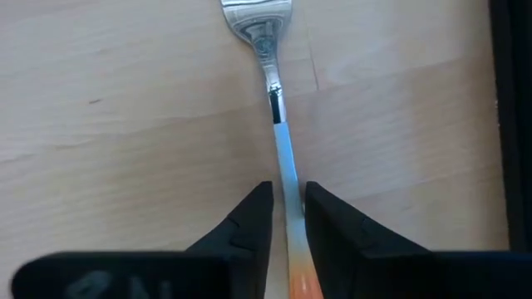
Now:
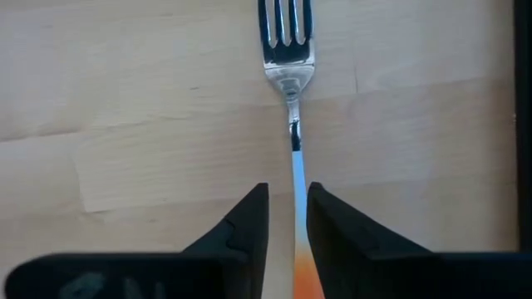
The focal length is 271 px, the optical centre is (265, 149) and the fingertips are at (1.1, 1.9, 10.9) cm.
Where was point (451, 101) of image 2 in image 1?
[427, 91]
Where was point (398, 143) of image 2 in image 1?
[373, 147]
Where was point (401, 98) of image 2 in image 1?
[370, 92]
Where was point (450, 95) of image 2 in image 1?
[424, 84]
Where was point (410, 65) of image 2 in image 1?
[376, 49]
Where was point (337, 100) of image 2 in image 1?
[296, 102]
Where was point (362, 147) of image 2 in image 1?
[331, 158]
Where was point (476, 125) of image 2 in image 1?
[456, 117]
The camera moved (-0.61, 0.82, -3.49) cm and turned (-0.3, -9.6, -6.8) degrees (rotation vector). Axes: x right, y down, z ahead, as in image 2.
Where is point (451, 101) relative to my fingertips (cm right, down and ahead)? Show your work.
In image 1: (427, 91)
Lens distortion: small
Corrected for the turn = (427, 91) rotated by (0.3, 9.6, 6.8) degrees = (503, 107)
Disparity in x = 503 − 451 = 52 px
Pixels from centre = 503 − 265 = 238 px
Depth = (focal length × move right − pixels from centre × move ahead) / disparity = (271 × (-0.61) − 238 × (-3.49)) / 52 = (-165.31 − (-830.62)) / 52 = 665.31 / 52 = 12.8 cm
Right of the camera = (x − centre x) × depth / focal length = (451 − 265) × 12.8 / 271 = 8.8 cm
Down from the camera = (y − centre y) × depth / focal length = (101 − 149) × 12.8 / 271 = -2.3 cm
From the fingertips = (right, down, depth) − fingertips = (8.8, -2.3, 12.8) − (1.1, 1.9, 10.9) = (7.7, -4.2, 1.9) cm
If I closed now, would that point be between the fingertips? no
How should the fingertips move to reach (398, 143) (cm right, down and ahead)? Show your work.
In image 1: (373, 147)
Lens distortion: small
Corrected for the turn = (373, 147) rotated by (0.3, 9.6, 6.8) degrees = (429, 162)
Disparity in x = 429 − 398 = 31 px
Pixels from centre = 429 − 265 = 164 px
Depth = (focal length × move right − pixels from centre × move ahead) / disparity = (271 × (-0.61) − 164 × (-3.49)) / 31 = (-165.31 − (-572.36)) / 31 = 407.05 / 31 = 13.1 cm
Right of the camera = (x − centre x) × depth / focal length = (398 − 265) × 13.1 / 271 = 6.4 cm
Down from the camera = (y − centre y) × depth / focal length = (143 − 149) × 13.1 / 271 = -0.3 cm
From the fingertips = (right, down, depth) − fingertips = (6.4, -0.3, 13.1) − (1.1, 1.9, 10.9) = (5.3, -2.2, 2.2) cm
If I closed now, would that point be between the fingertips? no
